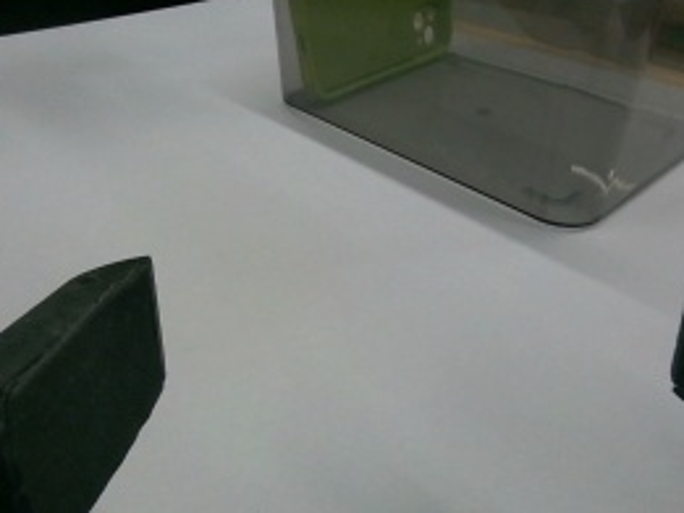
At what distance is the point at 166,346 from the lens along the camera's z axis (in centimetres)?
20.0

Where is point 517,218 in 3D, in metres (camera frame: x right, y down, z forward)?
(0.081, -0.017, 0.257)

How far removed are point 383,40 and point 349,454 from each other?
200 millimetres

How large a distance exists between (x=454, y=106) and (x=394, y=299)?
10.2 cm

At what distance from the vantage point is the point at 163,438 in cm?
17.0

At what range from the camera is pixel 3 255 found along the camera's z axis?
246mm

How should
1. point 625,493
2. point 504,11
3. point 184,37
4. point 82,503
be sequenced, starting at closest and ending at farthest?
point 82,503, point 625,493, point 504,11, point 184,37

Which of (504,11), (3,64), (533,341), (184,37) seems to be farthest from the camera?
(184,37)

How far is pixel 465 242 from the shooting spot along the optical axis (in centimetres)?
24.4

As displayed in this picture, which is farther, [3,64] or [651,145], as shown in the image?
[3,64]

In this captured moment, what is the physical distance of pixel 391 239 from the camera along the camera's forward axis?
9.72 inches

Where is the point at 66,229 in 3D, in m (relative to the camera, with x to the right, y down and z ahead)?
(-0.123, -0.012, 0.261)

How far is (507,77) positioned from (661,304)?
0.355ft

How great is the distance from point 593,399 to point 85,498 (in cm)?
15.1

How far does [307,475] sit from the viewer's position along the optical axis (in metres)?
0.16

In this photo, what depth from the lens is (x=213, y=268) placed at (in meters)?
0.23

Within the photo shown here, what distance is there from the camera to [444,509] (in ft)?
0.49

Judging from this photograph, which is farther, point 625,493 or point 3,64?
point 3,64

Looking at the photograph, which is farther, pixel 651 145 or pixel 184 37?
pixel 184 37

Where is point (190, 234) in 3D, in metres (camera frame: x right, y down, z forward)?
(-0.067, -0.010, 0.255)

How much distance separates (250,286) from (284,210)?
5.6 cm

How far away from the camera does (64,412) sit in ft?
0.22

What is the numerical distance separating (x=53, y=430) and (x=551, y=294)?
7.34 inches
